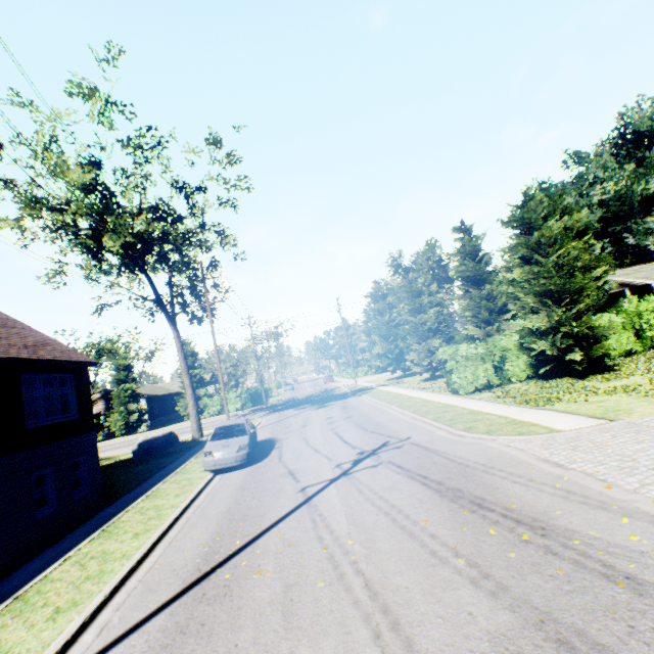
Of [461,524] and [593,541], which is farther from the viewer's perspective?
[461,524]

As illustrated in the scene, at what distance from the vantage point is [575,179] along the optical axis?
6425 cm

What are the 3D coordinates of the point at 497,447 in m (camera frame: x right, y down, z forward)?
(4.69, 3.31, 9.02)

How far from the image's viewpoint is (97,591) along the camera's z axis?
5.90m

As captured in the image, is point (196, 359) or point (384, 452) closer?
point (384, 452)

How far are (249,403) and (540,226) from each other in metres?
35.8

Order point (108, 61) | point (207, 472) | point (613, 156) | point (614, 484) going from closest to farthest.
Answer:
point (614, 484) < point (207, 472) < point (108, 61) < point (613, 156)

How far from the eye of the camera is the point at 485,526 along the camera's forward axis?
543 centimetres

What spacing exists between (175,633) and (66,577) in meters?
3.91

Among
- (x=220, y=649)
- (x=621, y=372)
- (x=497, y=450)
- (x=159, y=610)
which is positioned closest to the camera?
(x=220, y=649)

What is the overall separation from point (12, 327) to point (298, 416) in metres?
17.1

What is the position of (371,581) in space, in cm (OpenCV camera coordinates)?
(64, 368, 471)

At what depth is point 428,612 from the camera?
3955 millimetres

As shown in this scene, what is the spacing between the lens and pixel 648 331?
19609mm

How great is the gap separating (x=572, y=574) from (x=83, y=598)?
25.4ft

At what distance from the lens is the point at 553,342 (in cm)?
1587

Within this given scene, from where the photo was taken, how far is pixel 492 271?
26172 millimetres

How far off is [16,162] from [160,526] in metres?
22.1

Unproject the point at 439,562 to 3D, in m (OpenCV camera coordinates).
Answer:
(1.66, 3.46, 4.80)

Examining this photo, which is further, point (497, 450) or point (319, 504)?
point (497, 450)

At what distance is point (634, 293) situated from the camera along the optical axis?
121 feet

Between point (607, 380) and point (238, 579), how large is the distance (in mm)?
16101

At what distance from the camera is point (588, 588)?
12.5 feet
